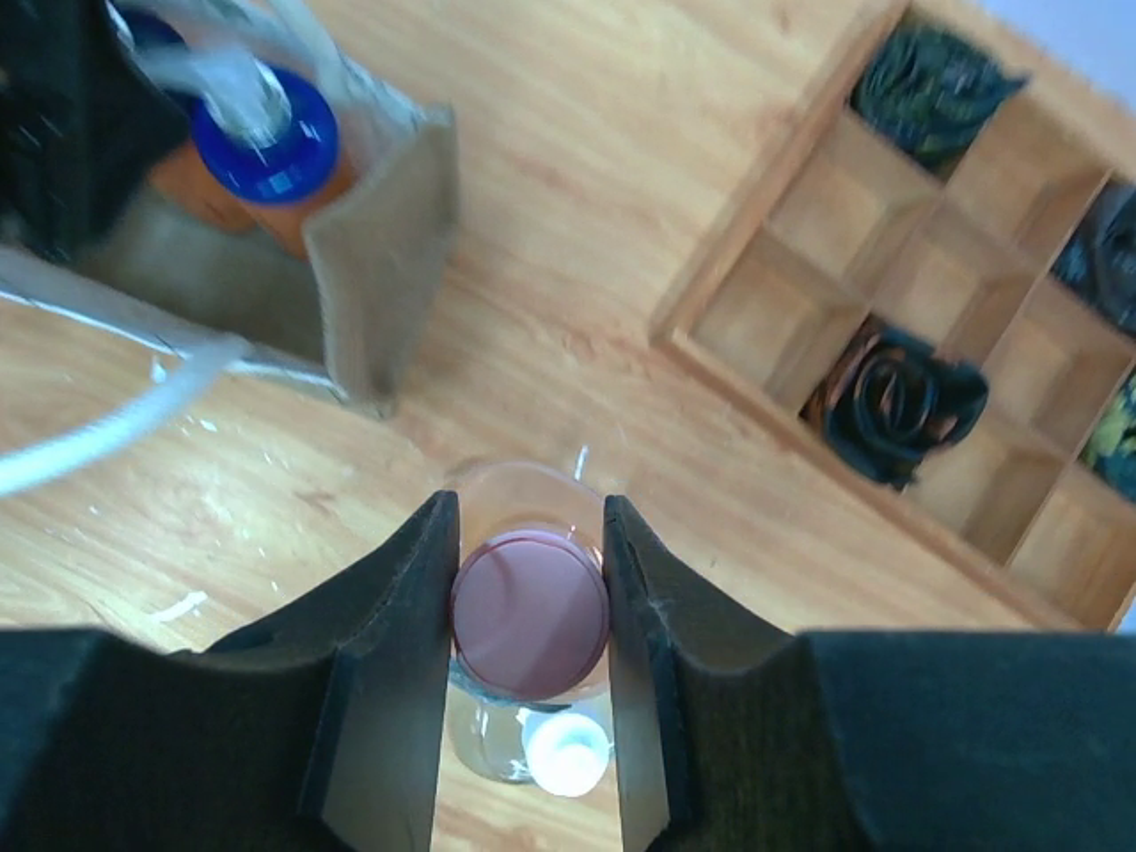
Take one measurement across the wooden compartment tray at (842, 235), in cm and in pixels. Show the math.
True size ≈ 27.1 cm
Opposite edges: (863, 500), (1101, 155)
Size in the image = √((1101 - 863)² + (500 - 155)²) = 419 px
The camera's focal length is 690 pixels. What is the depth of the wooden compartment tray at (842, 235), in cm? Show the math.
Depth = focal length × true size / size in the image = 690 × 27.1 / 419 = 44.6 cm
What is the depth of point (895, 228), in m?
0.443
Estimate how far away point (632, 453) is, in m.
0.436
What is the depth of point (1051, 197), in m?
0.457
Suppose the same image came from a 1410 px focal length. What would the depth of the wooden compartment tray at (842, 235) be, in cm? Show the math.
Depth = focal length × true size / size in the image = 1410 × 27.1 / 419 = 91.2 cm
